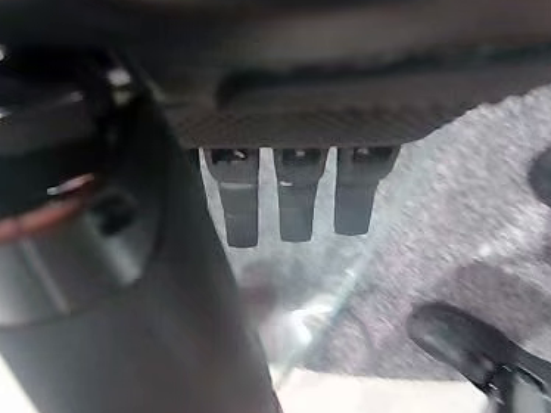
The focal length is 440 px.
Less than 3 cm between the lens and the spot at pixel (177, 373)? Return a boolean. false
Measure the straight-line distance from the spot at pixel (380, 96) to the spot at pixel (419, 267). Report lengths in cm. 57.5 cm
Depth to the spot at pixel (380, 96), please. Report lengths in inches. 2.5 in
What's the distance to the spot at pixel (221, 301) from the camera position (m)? 0.064 m
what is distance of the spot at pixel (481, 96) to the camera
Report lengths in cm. 6.6 cm
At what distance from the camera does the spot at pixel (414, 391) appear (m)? 0.633 m
